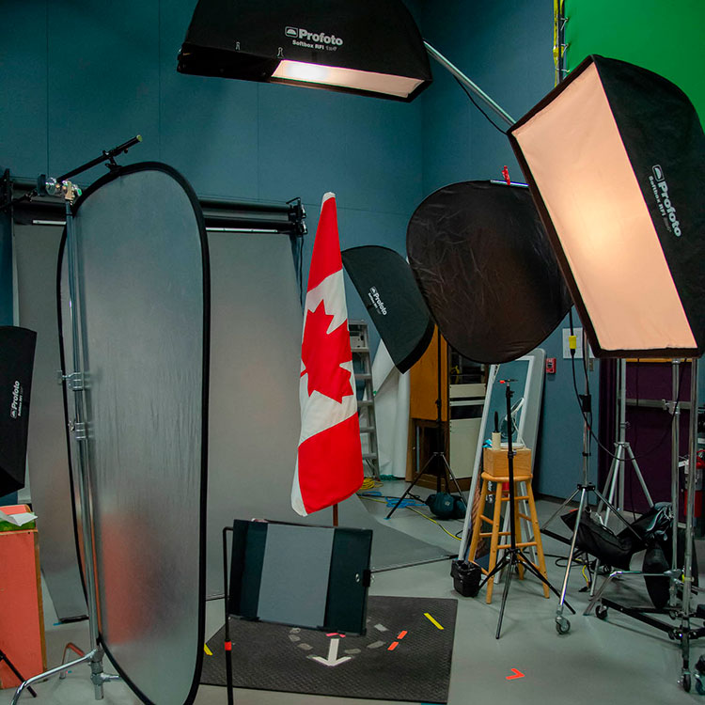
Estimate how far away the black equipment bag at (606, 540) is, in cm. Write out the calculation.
Opposite edges: (561, 516), (642, 549)
Physical size: about 41.0 cm
Size in the image = sqrt((642 - 561)^2 + (549 - 516)^2) = 87 px
Focal length: about 610 px
Depth = focal length * physical size / size in the image = 610 * 41.0 / 87 = 287.5 cm
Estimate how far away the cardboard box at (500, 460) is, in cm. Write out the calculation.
Opposite edges: (483, 462), (531, 462)
Physical size: about 25.6 cm
Size in the image = 531 - 483 = 48 px
Depth = focal length * physical size / size in the image = 610 * 25.6 / 48 = 325.3 cm
